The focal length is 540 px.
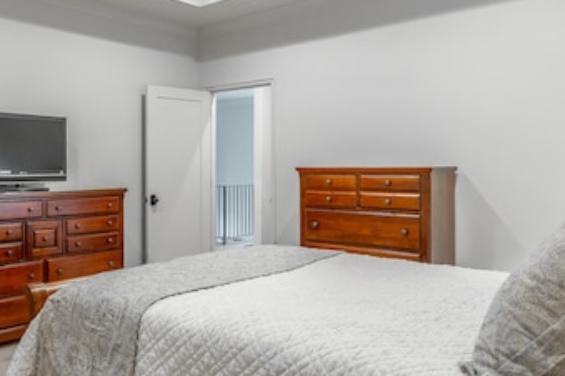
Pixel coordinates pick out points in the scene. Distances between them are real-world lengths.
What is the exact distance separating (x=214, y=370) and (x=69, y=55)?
370 centimetres

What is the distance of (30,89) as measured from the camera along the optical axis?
4150 millimetres

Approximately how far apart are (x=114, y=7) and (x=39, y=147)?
1.62 m

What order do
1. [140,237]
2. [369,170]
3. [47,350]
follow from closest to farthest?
[47,350] → [369,170] → [140,237]

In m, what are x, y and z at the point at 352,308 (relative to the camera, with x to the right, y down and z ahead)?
(0.22, 0.39, 1.86)

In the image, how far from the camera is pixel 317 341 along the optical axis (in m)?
1.51

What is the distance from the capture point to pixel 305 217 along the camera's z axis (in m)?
4.45

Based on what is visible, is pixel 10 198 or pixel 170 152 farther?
pixel 170 152

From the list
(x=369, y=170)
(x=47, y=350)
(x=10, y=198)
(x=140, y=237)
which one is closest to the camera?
(x=47, y=350)

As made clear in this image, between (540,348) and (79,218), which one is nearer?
(540,348)

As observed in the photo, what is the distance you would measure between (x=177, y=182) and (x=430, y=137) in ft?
7.83

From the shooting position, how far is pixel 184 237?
5.42 m

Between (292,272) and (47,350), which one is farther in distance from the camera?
(292,272)

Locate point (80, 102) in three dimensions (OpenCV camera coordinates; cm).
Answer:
(-178, -76, 455)

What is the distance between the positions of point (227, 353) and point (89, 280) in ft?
2.81

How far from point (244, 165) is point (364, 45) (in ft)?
16.2

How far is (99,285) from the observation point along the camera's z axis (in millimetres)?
2039

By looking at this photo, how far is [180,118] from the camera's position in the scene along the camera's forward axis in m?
5.32

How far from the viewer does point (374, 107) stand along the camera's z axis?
4.66 m

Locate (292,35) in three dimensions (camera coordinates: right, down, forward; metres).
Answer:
(0.08, -1.43, 5.06)

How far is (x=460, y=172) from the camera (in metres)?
4.27

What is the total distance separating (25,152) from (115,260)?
1.12m

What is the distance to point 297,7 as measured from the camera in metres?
4.97
